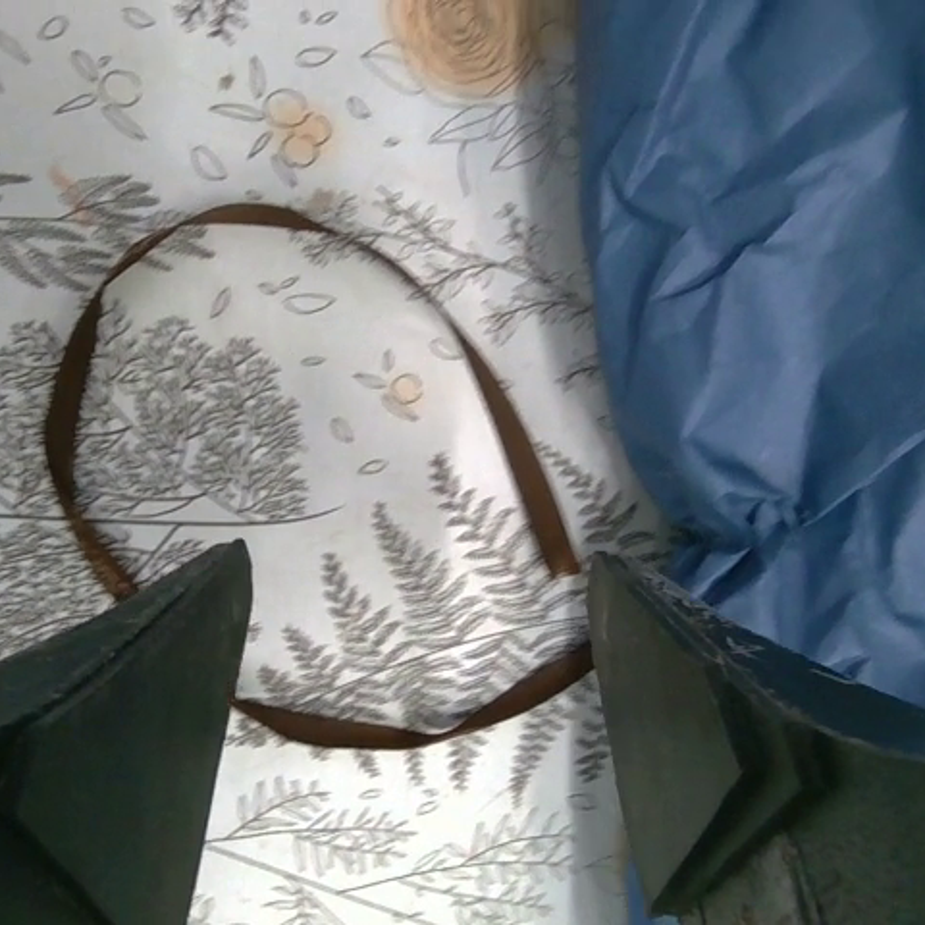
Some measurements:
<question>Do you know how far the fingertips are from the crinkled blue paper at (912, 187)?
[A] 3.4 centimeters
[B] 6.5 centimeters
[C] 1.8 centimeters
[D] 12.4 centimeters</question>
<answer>D</answer>
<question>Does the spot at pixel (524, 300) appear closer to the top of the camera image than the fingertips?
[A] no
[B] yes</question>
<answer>B</answer>
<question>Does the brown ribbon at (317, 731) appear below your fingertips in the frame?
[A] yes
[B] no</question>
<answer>A</answer>
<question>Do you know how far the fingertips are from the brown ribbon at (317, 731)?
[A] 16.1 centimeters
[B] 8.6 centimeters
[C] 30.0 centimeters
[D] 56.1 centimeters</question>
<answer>B</answer>
